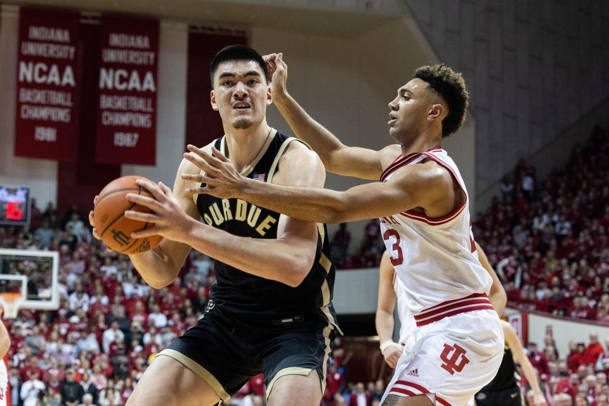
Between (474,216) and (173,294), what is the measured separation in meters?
10.3

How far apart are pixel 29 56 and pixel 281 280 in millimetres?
21583

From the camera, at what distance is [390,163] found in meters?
4.96

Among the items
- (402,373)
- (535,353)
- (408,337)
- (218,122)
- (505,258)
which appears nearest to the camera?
(402,373)

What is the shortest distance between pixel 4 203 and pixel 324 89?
15.3 meters

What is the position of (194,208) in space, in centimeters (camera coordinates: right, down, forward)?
(-66, 3, 482)

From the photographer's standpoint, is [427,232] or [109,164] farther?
[109,164]

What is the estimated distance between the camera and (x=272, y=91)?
5.27 meters

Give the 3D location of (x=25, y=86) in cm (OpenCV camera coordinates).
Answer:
(-810, -338, 2344)

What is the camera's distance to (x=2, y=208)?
12828 mm

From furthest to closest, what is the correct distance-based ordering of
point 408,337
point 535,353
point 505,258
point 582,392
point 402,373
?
point 505,258 → point 535,353 → point 582,392 → point 408,337 → point 402,373

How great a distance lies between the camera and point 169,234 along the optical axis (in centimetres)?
362

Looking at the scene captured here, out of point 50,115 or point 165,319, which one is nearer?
point 165,319

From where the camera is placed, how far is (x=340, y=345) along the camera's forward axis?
71.2ft

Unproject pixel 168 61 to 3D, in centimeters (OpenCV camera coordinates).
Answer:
(-424, -438, 2517)

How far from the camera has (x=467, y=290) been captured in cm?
449

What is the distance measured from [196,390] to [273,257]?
1.10 metres

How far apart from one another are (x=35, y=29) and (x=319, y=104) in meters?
9.01

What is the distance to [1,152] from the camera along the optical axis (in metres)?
23.5

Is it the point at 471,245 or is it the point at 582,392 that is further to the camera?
the point at 582,392

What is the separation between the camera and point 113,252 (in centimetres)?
1984

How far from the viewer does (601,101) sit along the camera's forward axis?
28312 millimetres

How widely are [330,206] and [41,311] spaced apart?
1547cm
